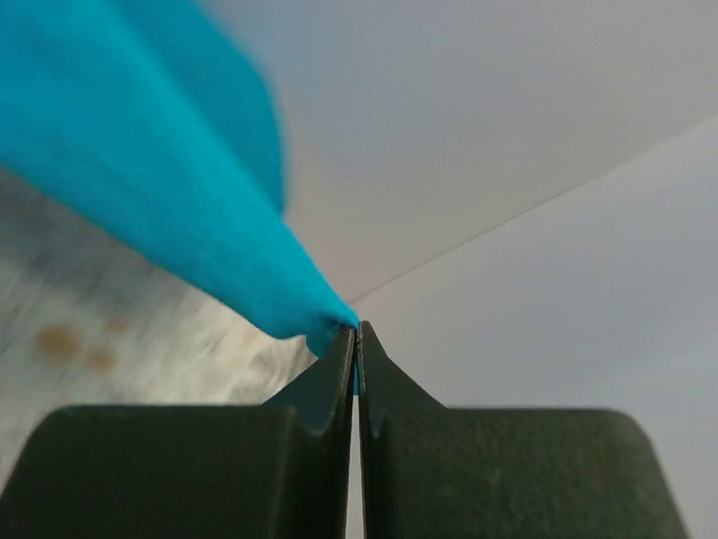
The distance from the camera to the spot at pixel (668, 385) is 31 cm.
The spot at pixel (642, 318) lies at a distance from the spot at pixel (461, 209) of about 25 cm.
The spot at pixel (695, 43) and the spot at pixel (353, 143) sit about 33 cm from each other.
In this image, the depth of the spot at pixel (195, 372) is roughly 40 cm.
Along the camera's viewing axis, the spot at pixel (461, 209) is 55 cm out.
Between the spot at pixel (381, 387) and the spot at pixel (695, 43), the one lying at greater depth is the spot at pixel (695, 43).
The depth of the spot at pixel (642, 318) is 35 cm.
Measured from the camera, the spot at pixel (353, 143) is 52 cm away.
